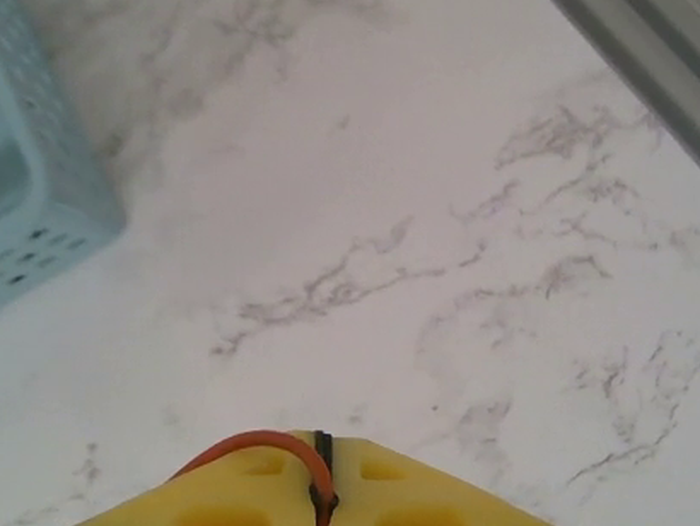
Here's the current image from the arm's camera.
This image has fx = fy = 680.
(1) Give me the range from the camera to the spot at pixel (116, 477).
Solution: About 27.7 centimetres.
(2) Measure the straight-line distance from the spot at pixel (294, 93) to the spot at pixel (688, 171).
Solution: About 16.3 centimetres.
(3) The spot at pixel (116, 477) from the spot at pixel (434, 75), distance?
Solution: About 21.3 centimetres.
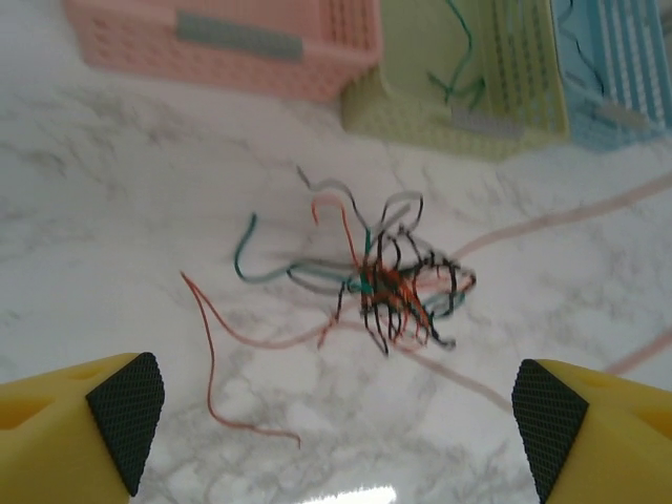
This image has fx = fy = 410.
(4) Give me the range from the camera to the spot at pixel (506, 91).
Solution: About 44.8 centimetres.
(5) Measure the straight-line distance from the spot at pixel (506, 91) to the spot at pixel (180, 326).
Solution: About 40.9 centimetres.
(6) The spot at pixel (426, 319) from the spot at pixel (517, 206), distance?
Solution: About 18.9 centimetres.
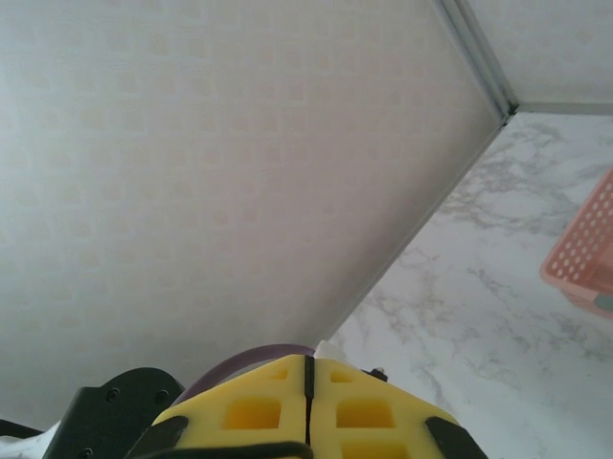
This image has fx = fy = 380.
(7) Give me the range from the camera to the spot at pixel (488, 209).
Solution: About 64.2 centimetres.
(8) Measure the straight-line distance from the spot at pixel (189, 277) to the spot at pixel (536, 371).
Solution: About 51.2 centimetres.
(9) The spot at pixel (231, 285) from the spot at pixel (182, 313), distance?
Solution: About 9.3 centimetres.
